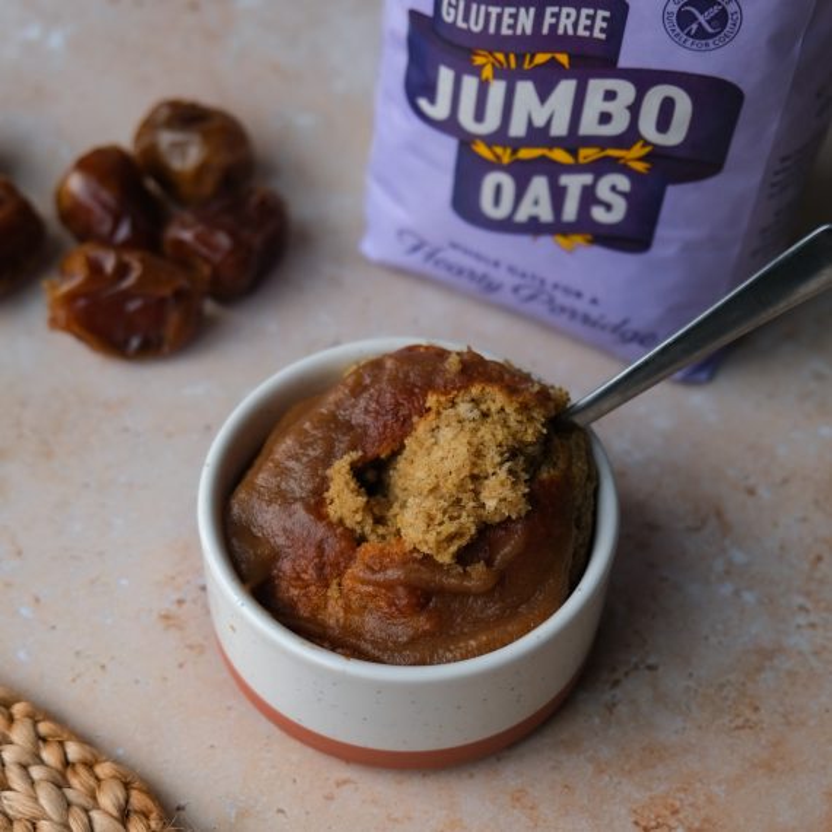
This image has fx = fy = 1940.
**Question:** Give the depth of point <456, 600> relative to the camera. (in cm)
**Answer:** 42.2 cm.

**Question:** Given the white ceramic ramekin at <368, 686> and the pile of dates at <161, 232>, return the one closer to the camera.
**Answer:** The white ceramic ramekin.

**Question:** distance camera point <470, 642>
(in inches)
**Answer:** 16.6 in.

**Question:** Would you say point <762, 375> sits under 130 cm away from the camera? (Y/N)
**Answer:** Y.

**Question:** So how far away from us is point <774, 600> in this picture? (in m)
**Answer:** 0.484 m.

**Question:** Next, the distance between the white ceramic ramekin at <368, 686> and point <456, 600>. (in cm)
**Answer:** 2.7 cm.

